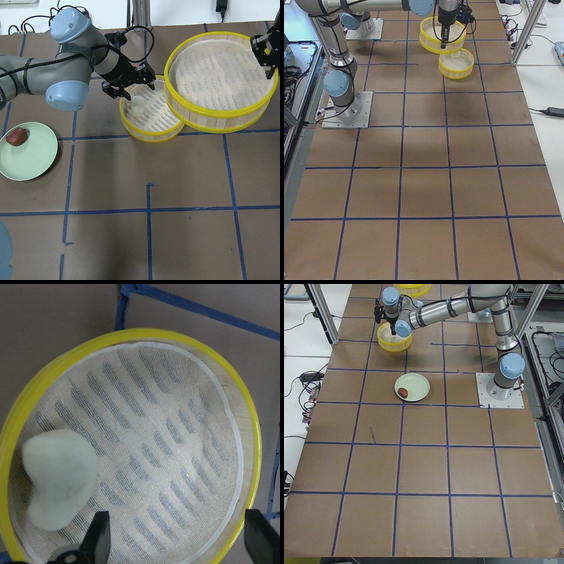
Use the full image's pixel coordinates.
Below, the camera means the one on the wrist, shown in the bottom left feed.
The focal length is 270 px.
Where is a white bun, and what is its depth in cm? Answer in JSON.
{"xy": [59, 479], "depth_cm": 19.4}
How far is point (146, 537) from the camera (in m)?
0.259
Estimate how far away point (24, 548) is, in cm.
19.4
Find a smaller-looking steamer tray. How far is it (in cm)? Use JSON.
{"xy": [253, 453], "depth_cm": 26.4}
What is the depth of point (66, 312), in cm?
21.5
